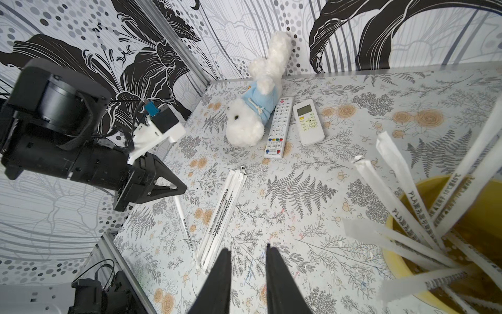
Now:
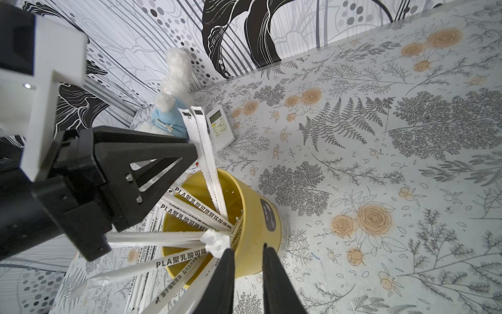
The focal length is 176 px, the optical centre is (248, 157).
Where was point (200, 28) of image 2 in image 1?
[315, 17]
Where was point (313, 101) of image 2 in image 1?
[431, 124]
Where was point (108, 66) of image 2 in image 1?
[205, 34]
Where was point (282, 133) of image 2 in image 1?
hidden
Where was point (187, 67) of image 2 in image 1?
[288, 54]
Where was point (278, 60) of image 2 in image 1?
[386, 68]
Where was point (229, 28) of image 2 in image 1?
[347, 23]
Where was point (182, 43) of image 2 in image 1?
[288, 28]
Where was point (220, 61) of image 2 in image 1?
[319, 54]
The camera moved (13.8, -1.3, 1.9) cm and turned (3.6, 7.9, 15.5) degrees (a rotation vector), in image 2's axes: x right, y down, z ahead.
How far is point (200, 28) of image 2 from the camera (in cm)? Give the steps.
Match in image 1: (315, 17)
Lens distortion: small, but non-square pixels can throw off triangulation
Estimated depth: about 44.6 cm
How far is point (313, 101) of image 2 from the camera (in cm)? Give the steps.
Match in image 1: (431, 124)
Lens distortion: small
With the camera's turn undone = (431, 124) rotated by (-3.6, -7.9, -15.5) degrees = (373, 100)
Shift in x = 373 - 313 = 60 px
Pixels from centre = 373 - 248 = 125 px
Depth = (focal length * move right - pixels from centre * move ahead) / shift = (176 * 13.8 - 125 * 1.9) / 60 = (2428.8 - 237.5) / 60 = 2191.3 / 60 = 36.5 cm
